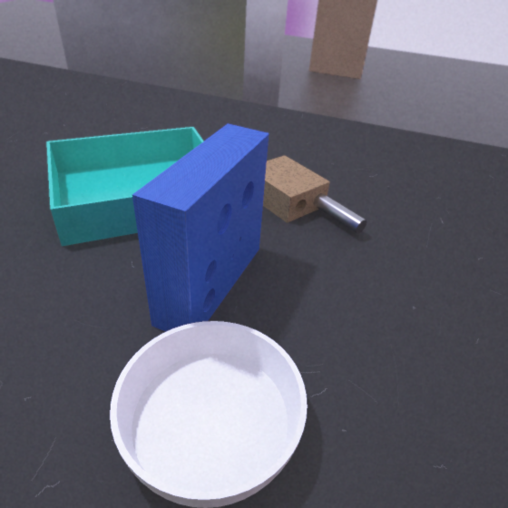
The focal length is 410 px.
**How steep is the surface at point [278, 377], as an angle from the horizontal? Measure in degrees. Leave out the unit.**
74

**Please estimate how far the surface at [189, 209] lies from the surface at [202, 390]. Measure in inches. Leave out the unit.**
5

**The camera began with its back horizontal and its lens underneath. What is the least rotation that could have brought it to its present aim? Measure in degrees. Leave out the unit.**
51

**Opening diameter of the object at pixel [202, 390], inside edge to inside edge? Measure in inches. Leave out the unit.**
5

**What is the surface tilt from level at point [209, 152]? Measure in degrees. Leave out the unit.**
0

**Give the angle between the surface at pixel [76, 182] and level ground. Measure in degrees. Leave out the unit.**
0

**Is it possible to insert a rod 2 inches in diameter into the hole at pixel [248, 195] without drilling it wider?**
nope

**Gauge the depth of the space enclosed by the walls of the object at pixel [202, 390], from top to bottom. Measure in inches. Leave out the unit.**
1

